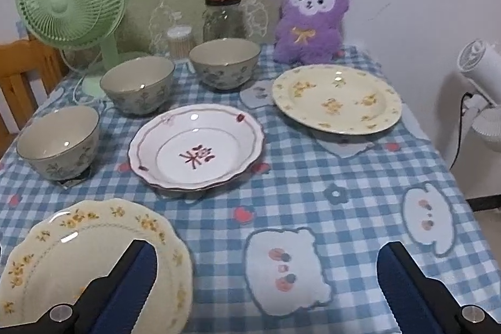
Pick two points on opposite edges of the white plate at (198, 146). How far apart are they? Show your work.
Physical size ≈ 17.3 cm
Edges: (129, 157), (264, 137)
Size in pixels = sqrt((264 - 129)^2 + (157 - 137)^2) = 136 px
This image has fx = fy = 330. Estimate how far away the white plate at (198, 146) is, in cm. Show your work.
Distance from the camera = focal length * physical size / size in pixels = 330 * 17.3 / 136 = 42.0 cm
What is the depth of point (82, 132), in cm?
41.5
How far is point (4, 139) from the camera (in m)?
0.792
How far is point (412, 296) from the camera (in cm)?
8.3
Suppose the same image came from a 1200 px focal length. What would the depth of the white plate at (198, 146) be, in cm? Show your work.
Distance from the camera = focal length * physical size / size in pixels = 1200 * 17.3 / 136 = 152.6 cm
